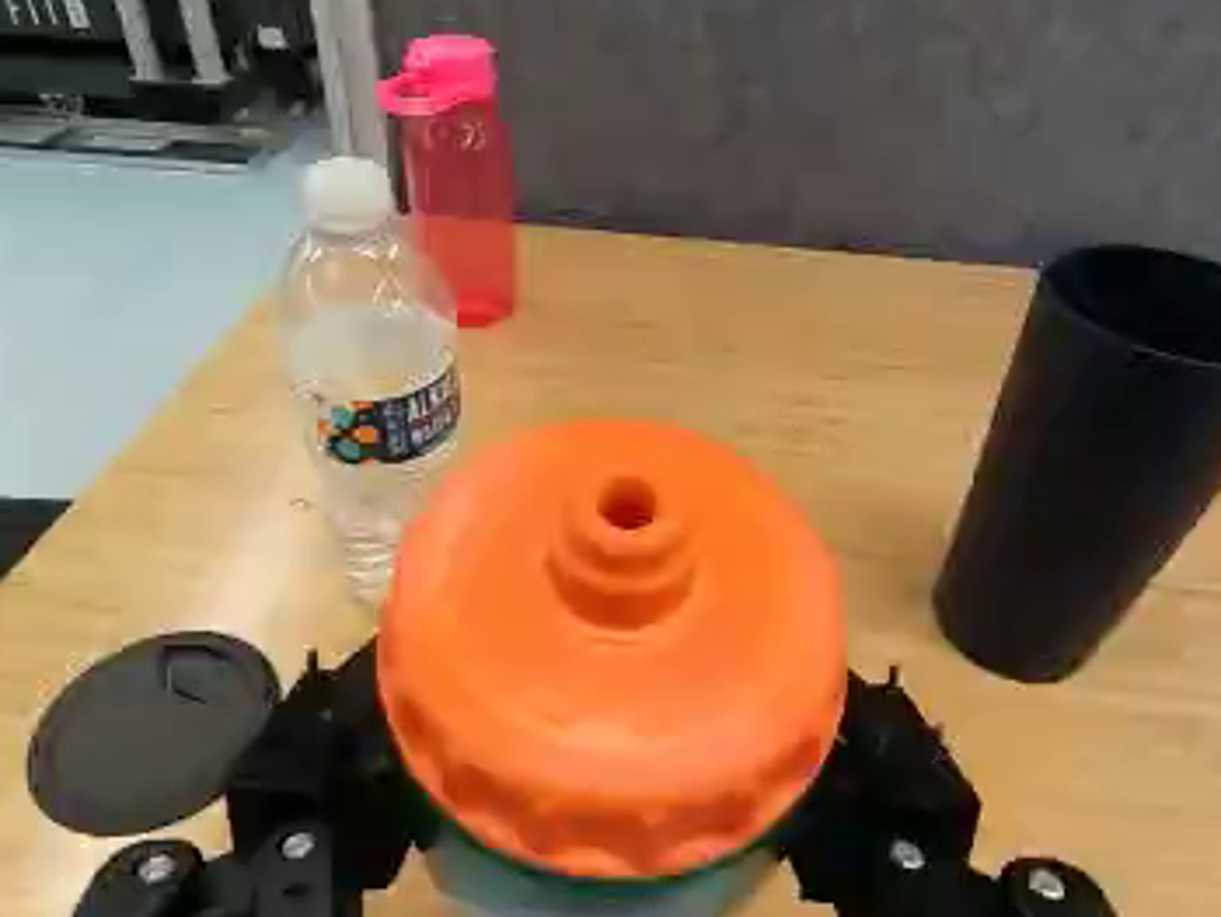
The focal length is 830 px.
Would a 190 mm slot accommodate the black cup at x=1118, y=458 widthwise? Yes
Nearer to camera: the red bottle at x=455, y=179, or the black cup at x=1118, y=458? The black cup
What's the span of the black cup at x=1118, y=458 along its longest direction? Roughly 179 mm
